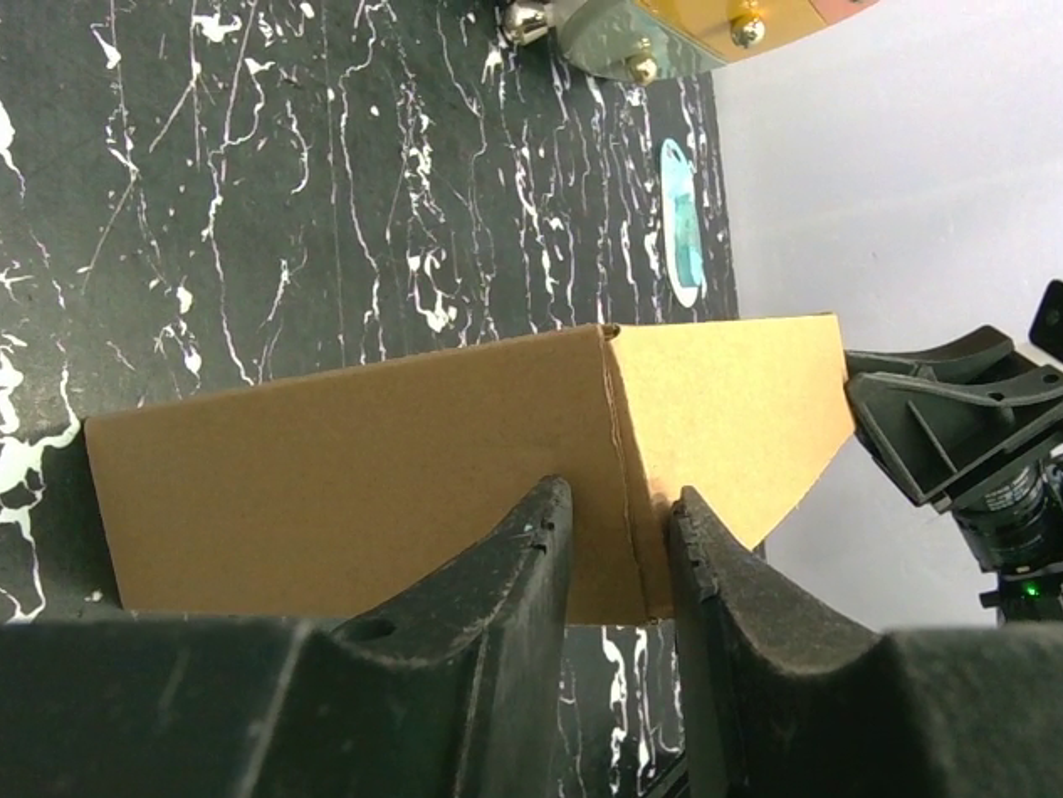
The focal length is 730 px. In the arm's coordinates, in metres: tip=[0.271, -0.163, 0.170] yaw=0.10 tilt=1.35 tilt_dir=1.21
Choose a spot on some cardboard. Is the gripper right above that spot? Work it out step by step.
Cardboard: pixel (299, 491)
Where the gripper would land: (613, 496)
Error right in the image: about -0.008 m
Error up in the image: about 0.003 m
Image right, in the arm's axes = (cos(yaw), sin(yaw)) = (cos(0.10), sin(0.10)) = (0.995, 0.100)
Image up, in the arm's axes = (-sin(yaw), cos(yaw)) = (-0.100, 0.995)
Move = error right * image right + error up * image up = -0.008 * (0.995, 0.100) + 0.003 * (-0.100, 0.995) = (-0.008, 0.002) m
New position = tip + move = (0.271, -0.163) + (-0.008, 0.002) = (0.263, -0.161) m
Distance to move = sqrt((-0.008)^2 + 0.002^2) = 0.008 m
Lined up (within 0.02 m)? 0.008 < 0.02, so yes
